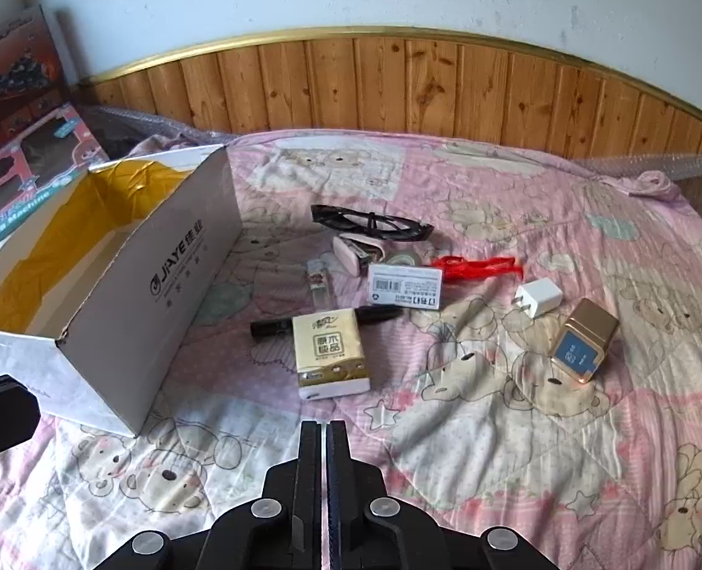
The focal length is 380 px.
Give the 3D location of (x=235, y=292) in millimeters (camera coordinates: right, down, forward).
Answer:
(-121, 7, 389)

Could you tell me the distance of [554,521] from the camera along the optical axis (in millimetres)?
200

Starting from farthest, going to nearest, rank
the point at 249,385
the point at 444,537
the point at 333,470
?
the point at 249,385 → the point at 333,470 → the point at 444,537

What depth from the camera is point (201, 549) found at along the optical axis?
0.191 feet

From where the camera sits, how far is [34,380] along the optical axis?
227mm

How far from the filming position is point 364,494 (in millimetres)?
83

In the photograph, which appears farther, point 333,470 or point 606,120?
point 606,120

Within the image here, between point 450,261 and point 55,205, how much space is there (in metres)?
0.498

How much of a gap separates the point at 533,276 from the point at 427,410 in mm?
223

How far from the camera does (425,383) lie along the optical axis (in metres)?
0.297

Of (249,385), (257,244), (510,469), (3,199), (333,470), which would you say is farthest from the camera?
(3,199)

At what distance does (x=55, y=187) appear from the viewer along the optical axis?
543 mm

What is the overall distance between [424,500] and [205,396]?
19.3 centimetres

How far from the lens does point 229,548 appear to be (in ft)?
0.187

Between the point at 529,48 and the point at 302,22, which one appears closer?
the point at 529,48

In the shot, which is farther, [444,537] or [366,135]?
[366,135]

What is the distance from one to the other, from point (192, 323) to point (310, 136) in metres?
0.490

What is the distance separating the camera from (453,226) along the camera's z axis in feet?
1.545

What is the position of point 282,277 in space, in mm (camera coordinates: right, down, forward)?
(-73, -8, 403)

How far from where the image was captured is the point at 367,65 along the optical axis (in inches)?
24.41

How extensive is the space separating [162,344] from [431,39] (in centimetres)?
63.6

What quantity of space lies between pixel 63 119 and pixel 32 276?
52.2 cm

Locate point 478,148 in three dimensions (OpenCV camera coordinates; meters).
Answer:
(0.241, -0.261, 0.659)
